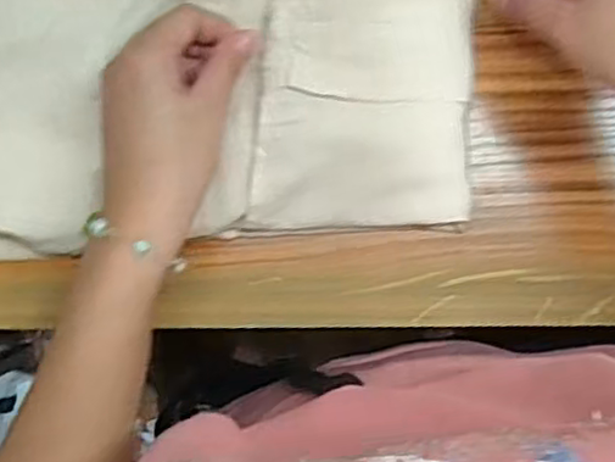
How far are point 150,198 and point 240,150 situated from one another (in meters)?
0.079

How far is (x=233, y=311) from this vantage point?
0.455 m

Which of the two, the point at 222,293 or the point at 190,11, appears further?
the point at 222,293

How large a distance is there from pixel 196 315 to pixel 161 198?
10.0 cm

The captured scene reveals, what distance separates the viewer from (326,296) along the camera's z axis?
0.471 metres

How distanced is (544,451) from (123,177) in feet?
0.761

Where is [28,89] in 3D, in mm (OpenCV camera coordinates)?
(-158, -79, 442)

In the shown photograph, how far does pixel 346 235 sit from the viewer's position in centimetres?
47.9

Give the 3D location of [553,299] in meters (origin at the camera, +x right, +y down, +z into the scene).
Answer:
(0.138, 0.040, 0.468)

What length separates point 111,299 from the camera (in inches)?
13.92

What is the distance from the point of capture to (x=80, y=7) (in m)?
0.442

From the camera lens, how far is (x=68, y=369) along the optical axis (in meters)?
0.345

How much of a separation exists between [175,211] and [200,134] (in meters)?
0.039

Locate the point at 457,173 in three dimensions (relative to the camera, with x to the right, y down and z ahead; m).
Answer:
(0.081, -0.030, 0.453)

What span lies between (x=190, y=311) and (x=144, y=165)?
0.105m

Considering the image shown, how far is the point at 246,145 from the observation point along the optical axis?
432 millimetres

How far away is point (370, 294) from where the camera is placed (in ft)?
1.553

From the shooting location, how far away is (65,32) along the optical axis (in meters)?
0.442

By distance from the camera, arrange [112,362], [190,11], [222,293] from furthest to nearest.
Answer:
[222,293] → [190,11] → [112,362]

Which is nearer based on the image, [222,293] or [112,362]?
[112,362]

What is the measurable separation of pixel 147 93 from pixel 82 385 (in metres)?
0.141

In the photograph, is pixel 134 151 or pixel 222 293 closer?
pixel 134 151

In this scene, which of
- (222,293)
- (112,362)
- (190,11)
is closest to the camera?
(112,362)
